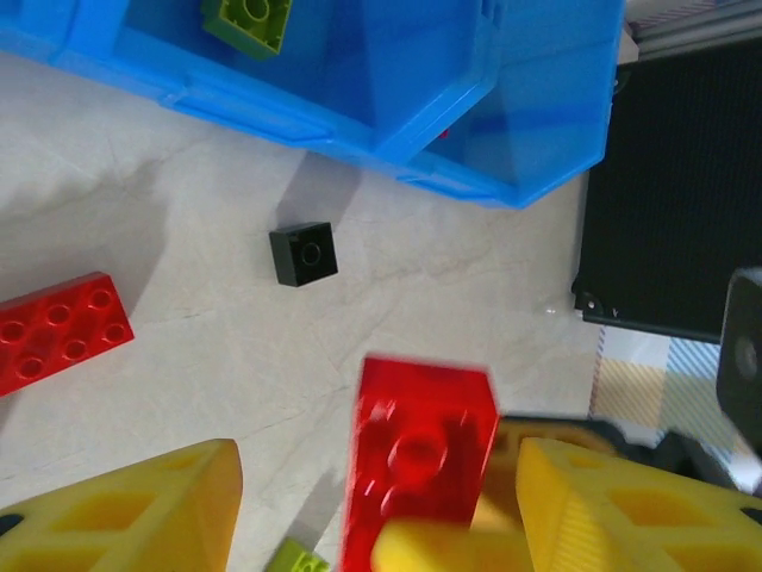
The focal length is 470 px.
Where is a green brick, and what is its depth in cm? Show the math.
Location: (248, 22)
Edges: (206, 30), (285, 30)
Apparent size = 285 − 206 = 79 px
Physical size ≈ 3.6 cm
Depth = focal length × physical size ÷ apparent size = 470 × 3.6 ÷ 79 = 21.4 cm
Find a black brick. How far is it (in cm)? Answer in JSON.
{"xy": [304, 253], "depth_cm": 26.7}
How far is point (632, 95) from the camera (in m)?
0.514
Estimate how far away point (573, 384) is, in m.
0.623
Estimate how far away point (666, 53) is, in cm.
64.2
